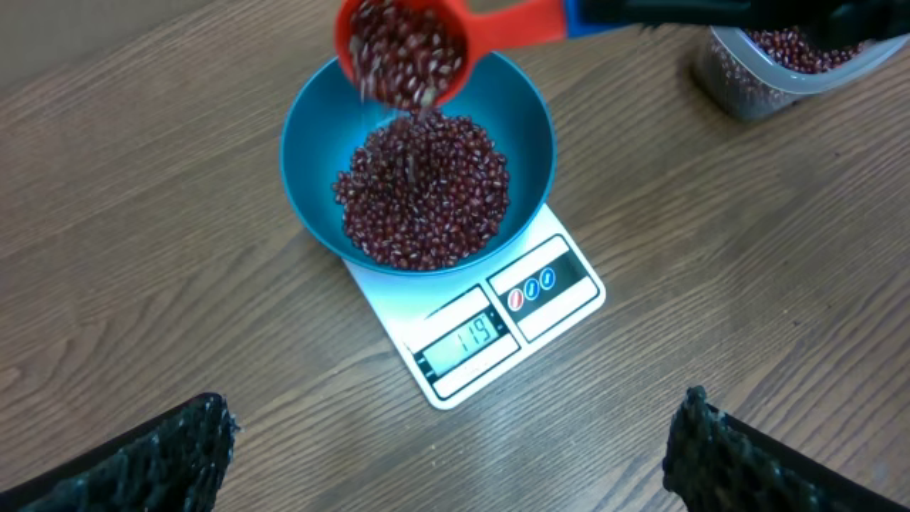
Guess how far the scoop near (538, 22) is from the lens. 7.8 inches.
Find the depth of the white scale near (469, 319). 13.0 inches.
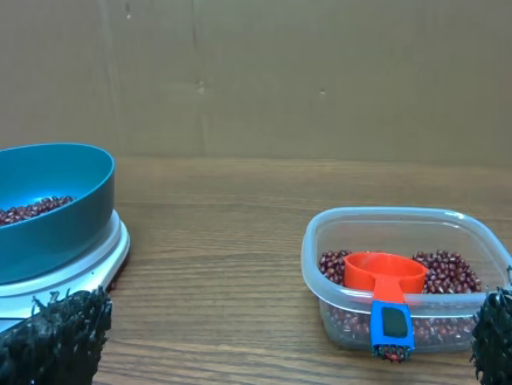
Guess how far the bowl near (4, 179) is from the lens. 15.3 inches.
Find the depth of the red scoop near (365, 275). 11.1 inches.
